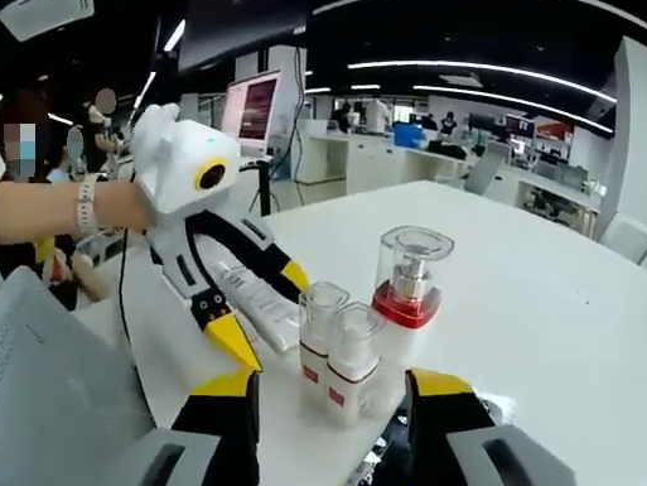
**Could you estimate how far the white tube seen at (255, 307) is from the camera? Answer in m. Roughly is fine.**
The distance from the camera to the white tube seen at (255, 307) is 0.31 meters.

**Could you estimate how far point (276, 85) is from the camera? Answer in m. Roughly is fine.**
The distance from the camera to point (276, 85) is 0.58 meters.

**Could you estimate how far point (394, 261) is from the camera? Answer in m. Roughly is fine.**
The distance from the camera to point (394, 261) is 0.15 meters.

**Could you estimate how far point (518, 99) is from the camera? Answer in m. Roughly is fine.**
The distance from the camera to point (518, 99) is 3.58 meters.

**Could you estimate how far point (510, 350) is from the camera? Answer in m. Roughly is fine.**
The distance from the camera to point (510, 350) is 0.25 meters.

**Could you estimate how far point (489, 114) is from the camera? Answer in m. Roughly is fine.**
The distance from the camera to point (489, 114) is 4.07 meters.

